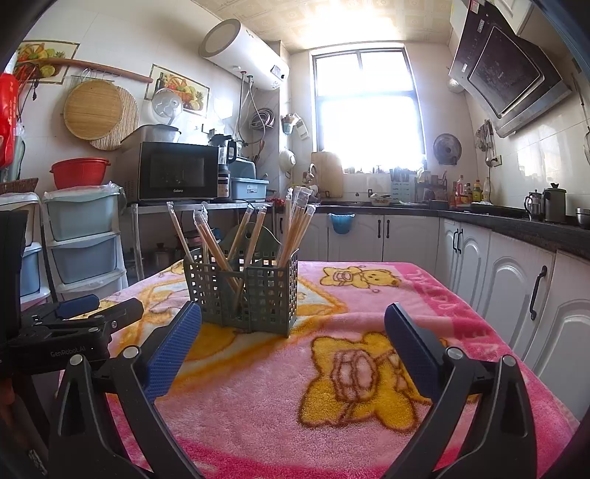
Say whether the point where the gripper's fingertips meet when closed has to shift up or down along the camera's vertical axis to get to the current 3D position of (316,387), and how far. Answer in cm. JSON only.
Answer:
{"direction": "down", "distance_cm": 12.1}

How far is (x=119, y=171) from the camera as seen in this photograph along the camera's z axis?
84.7cm

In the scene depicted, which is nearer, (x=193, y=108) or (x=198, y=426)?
(x=198, y=426)

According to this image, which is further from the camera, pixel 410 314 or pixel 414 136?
pixel 414 136

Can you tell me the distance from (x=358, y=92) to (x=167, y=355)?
2.673m

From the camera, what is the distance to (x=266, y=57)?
4.740 feet

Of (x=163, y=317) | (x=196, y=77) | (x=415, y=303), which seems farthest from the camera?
(x=196, y=77)

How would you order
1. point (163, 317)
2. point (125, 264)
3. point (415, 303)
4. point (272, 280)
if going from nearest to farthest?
1. point (272, 280)
2. point (163, 317)
3. point (415, 303)
4. point (125, 264)

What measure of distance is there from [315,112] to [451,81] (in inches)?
61.04

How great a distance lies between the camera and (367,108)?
6.547 ft

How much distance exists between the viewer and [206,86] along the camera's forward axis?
1.407 metres

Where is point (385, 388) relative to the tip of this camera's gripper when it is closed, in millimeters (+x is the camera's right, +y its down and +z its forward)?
(100, 122, 64)

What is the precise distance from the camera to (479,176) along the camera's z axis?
146.1 cm

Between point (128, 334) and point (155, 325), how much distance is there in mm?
56

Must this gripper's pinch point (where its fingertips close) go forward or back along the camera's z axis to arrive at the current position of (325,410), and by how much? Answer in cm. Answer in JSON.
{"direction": "forward", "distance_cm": 4.4}

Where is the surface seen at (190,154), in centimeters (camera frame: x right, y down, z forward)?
(-47.3, -40.5, 91.3)

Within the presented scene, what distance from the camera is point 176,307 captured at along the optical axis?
15.60 inches

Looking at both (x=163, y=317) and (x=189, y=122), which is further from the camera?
(x=189, y=122)

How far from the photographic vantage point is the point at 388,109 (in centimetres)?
190.7

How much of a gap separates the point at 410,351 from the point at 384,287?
17.88 inches

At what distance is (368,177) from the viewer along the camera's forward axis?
2.019m

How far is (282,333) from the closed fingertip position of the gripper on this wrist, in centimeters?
21.6

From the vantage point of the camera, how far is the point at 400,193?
187.1 cm

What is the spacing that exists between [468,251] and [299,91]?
7.586 feet

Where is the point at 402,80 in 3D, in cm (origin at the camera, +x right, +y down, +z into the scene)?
(119.4, -175.8, 177.2)

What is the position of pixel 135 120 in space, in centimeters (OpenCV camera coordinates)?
(-91.2, -70.7, 92.6)

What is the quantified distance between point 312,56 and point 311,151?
1338mm
